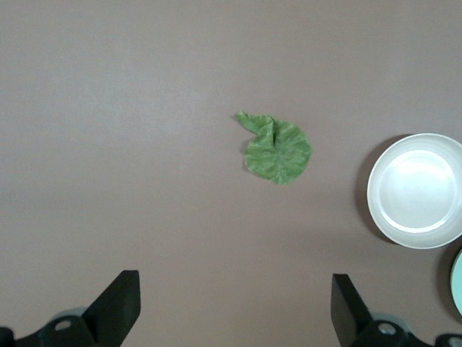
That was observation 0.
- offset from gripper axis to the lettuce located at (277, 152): 4.5 centimetres to the right; 5.2 centimetres up
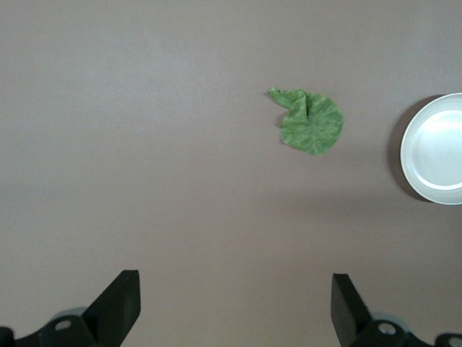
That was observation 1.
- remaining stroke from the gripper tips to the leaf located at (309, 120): 42.3 centimetres
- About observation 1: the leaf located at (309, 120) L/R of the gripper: right
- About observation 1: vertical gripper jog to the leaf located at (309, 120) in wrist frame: 10.6 centimetres up
